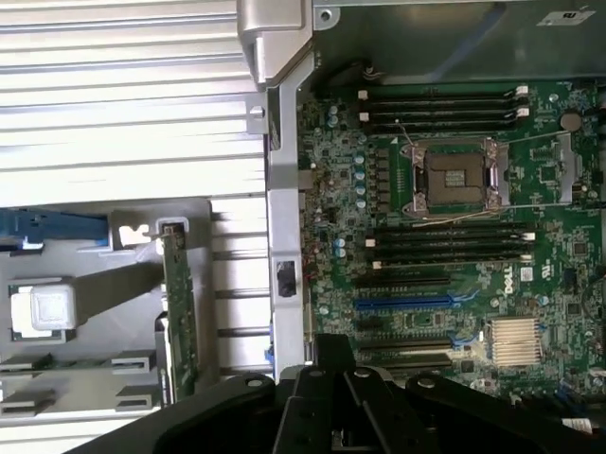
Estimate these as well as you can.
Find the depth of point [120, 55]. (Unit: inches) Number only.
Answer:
14.8
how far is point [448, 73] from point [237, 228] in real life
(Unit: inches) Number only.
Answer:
9.7
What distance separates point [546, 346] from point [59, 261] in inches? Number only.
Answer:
19.1
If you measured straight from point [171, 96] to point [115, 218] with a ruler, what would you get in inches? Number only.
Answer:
5.3
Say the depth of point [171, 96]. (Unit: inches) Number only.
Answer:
14.8
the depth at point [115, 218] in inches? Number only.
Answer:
13.3
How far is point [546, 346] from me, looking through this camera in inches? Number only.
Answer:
14.0
